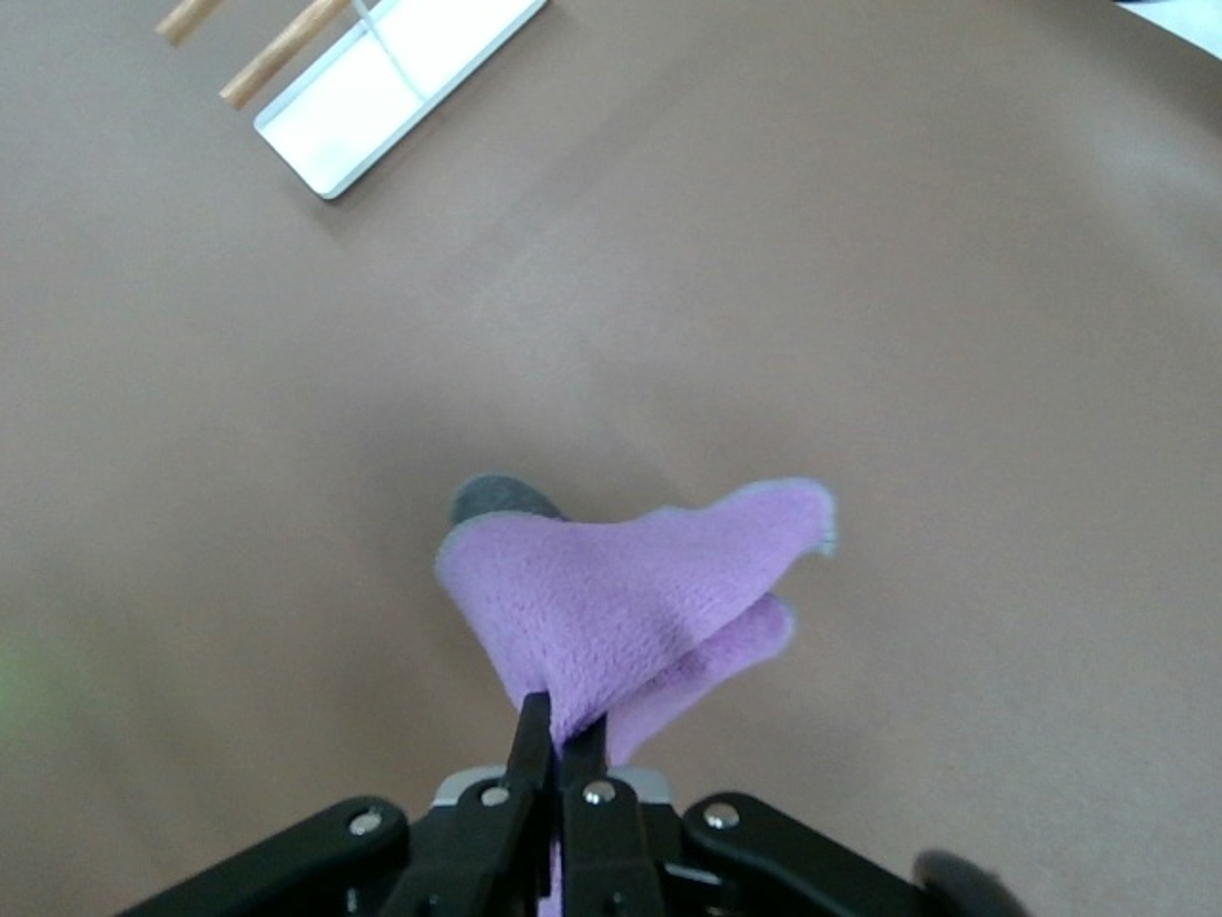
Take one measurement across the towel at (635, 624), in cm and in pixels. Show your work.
Real size ≈ 5.6 cm
Opposite edges: (635, 520), (635, 751)
Size in the image = 751 - 520 = 231 px
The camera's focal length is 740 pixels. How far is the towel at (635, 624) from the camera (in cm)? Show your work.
Distance from the camera = focal length * real size / size in the image = 740 * 5.6 / 231 = 17.9 cm
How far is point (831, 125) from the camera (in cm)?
50.3
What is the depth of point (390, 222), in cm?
55.4
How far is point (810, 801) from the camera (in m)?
0.414
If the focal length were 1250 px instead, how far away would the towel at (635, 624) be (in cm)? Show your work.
Distance from the camera = focal length * real size / size in the image = 1250 * 5.6 / 231 = 30.3 cm
